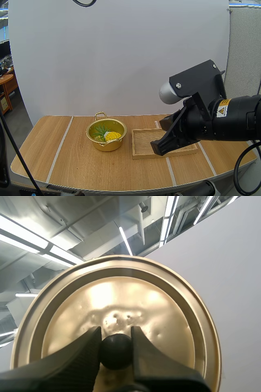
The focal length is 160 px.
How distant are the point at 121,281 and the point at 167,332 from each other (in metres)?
0.06

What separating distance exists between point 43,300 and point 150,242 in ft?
13.73

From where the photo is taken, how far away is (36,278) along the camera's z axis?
11.143 feet

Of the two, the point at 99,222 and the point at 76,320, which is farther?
the point at 99,222

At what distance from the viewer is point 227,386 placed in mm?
359

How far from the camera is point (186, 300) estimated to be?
13.9 centimetres

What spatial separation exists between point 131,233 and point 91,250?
3.106ft

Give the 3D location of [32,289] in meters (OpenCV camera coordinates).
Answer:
(-2.163, -0.075, 3.367)

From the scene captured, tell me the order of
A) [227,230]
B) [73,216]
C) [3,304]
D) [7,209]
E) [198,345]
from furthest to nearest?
1. [3,304]
2. [73,216]
3. [7,209]
4. [227,230]
5. [198,345]

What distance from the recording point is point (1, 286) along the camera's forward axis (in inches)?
111.52

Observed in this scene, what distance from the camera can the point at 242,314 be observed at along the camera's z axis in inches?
15.46

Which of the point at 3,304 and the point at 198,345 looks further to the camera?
the point at 3,304

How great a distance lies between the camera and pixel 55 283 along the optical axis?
0.14m

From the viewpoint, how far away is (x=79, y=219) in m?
2.35

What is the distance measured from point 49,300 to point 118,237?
3.44m

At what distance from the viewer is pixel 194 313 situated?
0.445 ft

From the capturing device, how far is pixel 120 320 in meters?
0.14

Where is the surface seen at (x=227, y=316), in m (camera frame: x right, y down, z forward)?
(0.242, 0.057, 0.404)

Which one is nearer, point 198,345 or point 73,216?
point 198,345

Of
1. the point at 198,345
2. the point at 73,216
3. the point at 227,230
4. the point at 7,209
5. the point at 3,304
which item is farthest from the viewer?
the point at 3,304

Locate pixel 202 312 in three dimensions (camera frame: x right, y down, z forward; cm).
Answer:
(5.9, 1.6, 13.5)

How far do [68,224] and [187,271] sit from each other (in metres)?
2.35

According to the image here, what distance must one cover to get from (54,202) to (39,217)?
11.42 inches
